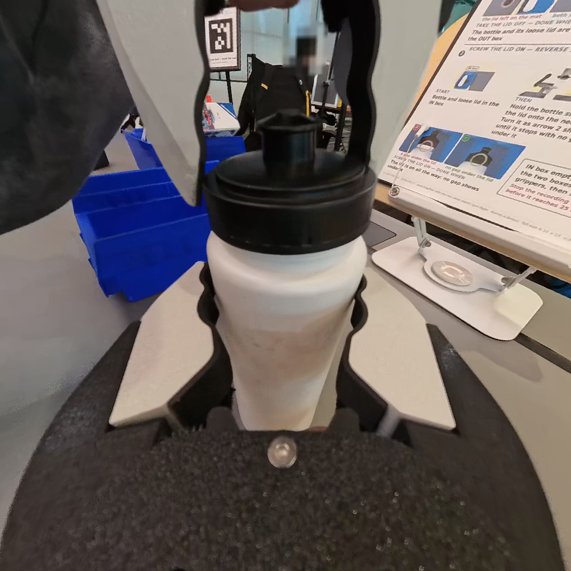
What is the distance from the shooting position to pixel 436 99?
308 millimetres

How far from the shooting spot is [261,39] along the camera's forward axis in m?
4.493

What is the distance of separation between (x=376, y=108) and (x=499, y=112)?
0.985 ft

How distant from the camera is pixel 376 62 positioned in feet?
0.260

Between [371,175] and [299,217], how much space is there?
3.6cm

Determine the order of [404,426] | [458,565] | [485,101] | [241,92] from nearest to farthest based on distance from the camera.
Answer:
[458,565], [404,426], [485,101], [241,92]

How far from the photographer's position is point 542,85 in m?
0.246

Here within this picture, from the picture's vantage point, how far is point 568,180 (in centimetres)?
23.0

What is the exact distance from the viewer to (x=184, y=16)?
0.063 meters

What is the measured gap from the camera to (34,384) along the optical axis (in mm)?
231

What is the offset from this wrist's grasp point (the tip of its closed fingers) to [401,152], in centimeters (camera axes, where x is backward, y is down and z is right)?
(-18.5, -17.2, 15.9)

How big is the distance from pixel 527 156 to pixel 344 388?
1.101 feet

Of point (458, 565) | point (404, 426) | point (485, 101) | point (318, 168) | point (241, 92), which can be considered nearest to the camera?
point (458, 565)

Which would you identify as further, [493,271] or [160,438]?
[493,271]

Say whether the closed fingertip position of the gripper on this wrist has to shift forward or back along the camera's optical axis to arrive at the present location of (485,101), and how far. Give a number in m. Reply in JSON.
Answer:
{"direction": "forward", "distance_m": 0.131}

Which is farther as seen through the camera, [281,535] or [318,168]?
[318,168]

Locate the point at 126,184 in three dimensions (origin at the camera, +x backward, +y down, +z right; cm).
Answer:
(-40.5, -17.0, -26.8)

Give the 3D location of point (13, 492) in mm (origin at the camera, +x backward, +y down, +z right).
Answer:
(-173, 149, -196)

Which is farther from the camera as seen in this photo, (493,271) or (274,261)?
(493,271)

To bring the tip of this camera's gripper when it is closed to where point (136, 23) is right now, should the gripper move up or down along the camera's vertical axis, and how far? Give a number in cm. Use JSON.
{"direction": "up", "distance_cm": 5.7}

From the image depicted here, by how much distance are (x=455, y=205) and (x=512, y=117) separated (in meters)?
0.101

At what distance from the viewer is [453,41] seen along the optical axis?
0.983 ft

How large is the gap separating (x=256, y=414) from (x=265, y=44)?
644.0 centimetres

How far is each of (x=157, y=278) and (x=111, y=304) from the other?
0.068 m

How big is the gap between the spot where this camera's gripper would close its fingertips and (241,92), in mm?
5753

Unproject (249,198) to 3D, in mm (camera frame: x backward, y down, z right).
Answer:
(-73, -26, -11)

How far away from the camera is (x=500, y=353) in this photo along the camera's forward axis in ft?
0.965
